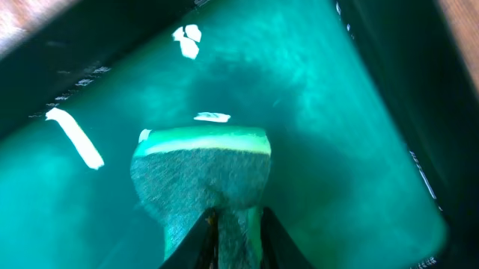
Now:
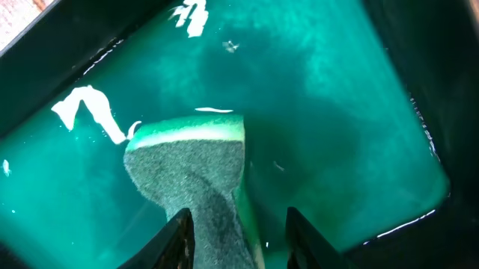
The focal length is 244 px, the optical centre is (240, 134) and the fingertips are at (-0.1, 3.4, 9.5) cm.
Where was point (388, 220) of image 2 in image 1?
[385, 265]
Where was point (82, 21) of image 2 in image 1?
[60, 45]
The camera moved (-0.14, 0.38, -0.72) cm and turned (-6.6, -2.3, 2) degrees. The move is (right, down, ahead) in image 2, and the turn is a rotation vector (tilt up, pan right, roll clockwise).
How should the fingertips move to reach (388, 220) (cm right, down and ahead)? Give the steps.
In image 1: (385, 265)
Lens distortion: small, but the shift is too small to rely on once the turn is undone
Estimated depth ≈ 14.4 cm
Right of the camera = (x - centre x) * depth / focal length = (388 - 240) * 14.4 / 244 = 8.7 cm
Down from the camera = (y - centre y) * depth / focal length = (220 - 134) * 14.4 / 244 = 5.1 cm
Offset = (right, down, depth) - fingertips = (8.7, 5.1, 14.4) - (-0.1, 3.4, 9.5) = (8.8, 1.7, 4.9) cm
Between the fingers? no
